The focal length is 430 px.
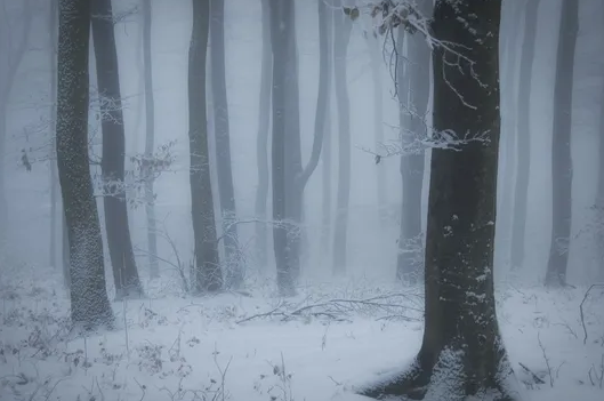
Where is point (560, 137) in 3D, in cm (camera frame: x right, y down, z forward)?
(782, -190, 1301)

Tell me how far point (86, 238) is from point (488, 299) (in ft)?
21.2

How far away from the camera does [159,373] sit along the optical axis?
5496mm

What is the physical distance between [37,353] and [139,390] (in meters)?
1.93

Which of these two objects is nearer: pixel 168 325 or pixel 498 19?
pixel 498 19

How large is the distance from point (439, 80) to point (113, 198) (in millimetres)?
8519

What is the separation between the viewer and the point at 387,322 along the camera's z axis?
761 centimetres

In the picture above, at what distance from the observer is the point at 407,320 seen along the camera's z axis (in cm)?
777

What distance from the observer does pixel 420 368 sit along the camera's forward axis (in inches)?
181

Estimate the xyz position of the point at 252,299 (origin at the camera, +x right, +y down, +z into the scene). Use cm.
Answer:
(-115, 233, 998)

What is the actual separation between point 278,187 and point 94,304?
586 centimetres

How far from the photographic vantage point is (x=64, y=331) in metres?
7.00

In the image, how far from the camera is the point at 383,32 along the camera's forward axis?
3752 mm

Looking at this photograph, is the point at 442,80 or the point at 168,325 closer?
the point at 442,80

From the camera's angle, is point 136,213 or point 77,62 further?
point 136,213

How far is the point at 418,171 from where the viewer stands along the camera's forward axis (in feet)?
40.9

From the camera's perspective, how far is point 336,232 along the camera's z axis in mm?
22665

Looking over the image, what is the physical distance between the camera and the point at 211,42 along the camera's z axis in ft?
44.6

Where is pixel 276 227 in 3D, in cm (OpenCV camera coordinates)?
(-71, 77, 1197)

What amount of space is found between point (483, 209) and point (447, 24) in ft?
6.15

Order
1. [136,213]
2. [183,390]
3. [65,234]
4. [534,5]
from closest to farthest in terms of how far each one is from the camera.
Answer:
[183,390], [65,234], [534,5], [136,213]

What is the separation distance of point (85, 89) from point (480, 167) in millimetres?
6547

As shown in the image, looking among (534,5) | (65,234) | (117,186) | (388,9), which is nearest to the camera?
(388,9)
